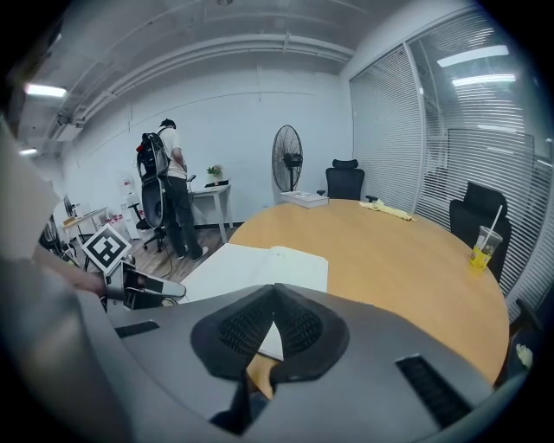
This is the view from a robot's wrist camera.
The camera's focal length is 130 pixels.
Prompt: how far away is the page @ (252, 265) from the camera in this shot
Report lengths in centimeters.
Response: ~28.5 centimeters

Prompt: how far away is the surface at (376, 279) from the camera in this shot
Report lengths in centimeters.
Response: ~21.9 centimeters

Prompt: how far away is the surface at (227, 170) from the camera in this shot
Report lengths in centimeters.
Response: ~186.7 centimeters

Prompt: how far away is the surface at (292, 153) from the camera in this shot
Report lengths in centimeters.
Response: ~142.7 centimeters

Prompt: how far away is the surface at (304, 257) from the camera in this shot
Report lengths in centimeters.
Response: ~28.3 centimeters

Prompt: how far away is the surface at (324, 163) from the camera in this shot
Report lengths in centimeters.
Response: ~188.9 centimeters

